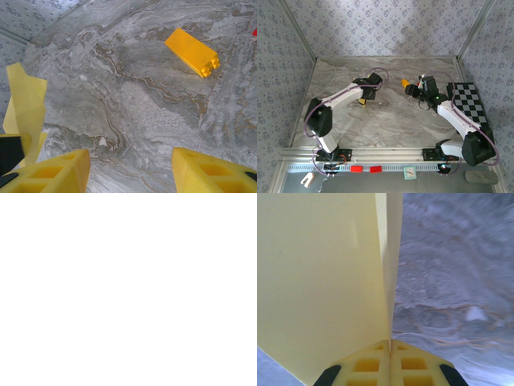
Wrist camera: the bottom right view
(1) At what distance from the camera does the paper plane @ (325, 281) appear? Round it.
Solution: 20 centimetres
(2) From this vantage point, how far off is point (316, 202)? Round it.
Solution: 18 centimetres
(3) For the log: distance between the paper plane @ (325, 281) and point (286, 272)? Round it.
Solution: 5 centimetres
(4) depth from camera for point (470, 288)
Round it.
Solution: 18 centimetres
(5) Work out how far point (312, 225) is from the camera's viewpoint. Round it.
Solution: 19 centimetres
